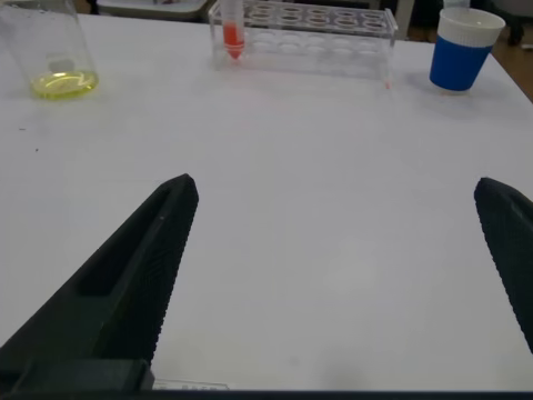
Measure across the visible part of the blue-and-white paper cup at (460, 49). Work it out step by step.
Actual size: about 6.2 cm
Endpoints: (436, 45), (487, 54)
Size in the image = sqrt((487 - 436)^2 + (54 - 45)^2) = 52 px
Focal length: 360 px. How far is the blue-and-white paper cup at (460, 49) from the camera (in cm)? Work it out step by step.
Distance from the camera = focal length * actual size / size in the image = 360 * 6.2 / 52 = 42.9 cm
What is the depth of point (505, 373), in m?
0.23
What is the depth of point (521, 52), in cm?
263.3
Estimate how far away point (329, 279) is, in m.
0.27
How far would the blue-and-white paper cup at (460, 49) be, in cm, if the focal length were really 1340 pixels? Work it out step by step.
Distance from the camera = focal length * actual size / size in the image = 1340 * 6.2 / 52 = 159.8 cm
